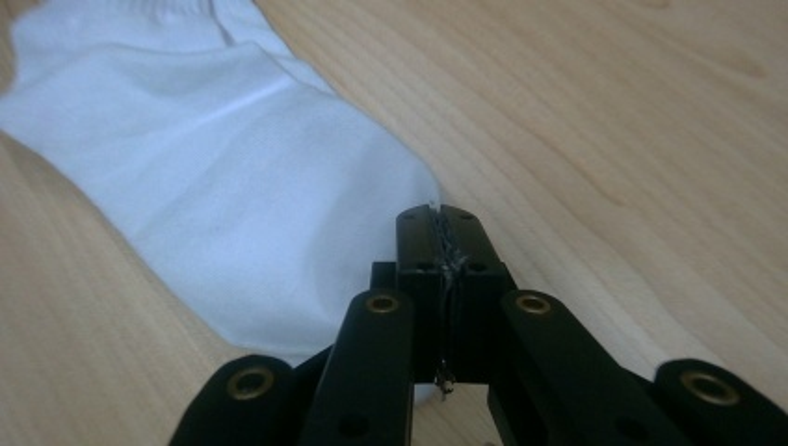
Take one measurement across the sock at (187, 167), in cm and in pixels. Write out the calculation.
Actual span: about 9.7 cm
Opposite edges: (124, 235), (293, 55)
Span in the image = sqrt((293 - 124)^2 + (235 - 55)^2) = 247 px
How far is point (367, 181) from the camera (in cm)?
14.6
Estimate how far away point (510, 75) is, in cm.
17.3
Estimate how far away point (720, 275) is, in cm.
14.8
